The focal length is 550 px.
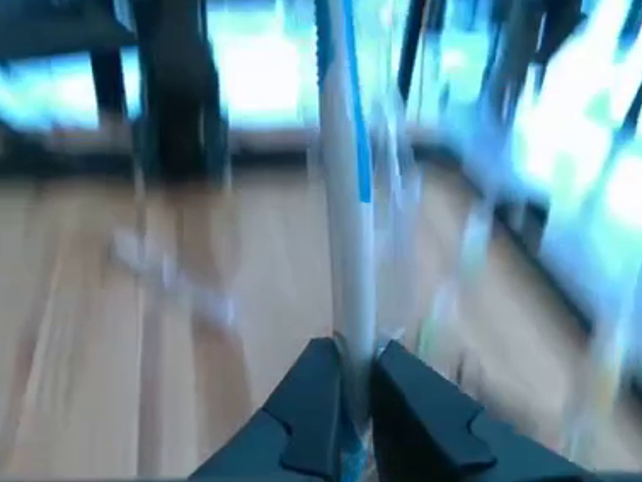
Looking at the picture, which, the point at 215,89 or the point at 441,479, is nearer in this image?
the point at 441,479

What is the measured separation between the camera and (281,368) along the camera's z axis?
1.543ft

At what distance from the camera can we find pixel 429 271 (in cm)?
59.9

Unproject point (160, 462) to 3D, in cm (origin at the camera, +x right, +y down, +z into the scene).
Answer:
(-11.5, 16.0, 38.8)

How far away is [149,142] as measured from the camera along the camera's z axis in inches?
27.33

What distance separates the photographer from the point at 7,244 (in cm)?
56.6

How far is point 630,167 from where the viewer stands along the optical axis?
279.8 centimetres

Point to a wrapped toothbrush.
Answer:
(338,162)

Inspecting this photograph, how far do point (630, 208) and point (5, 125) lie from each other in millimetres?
2528

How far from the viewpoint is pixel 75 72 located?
2.977 ft

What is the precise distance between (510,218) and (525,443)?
2.156 feet

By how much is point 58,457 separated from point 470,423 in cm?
39.7

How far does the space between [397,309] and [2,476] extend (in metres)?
0.358

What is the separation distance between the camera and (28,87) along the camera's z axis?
2.891ft

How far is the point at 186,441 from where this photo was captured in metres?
0.403

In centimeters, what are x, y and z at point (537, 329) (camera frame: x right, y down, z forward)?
(21.2, 8.7, 54.3)

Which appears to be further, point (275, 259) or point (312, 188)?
point (312, 188)
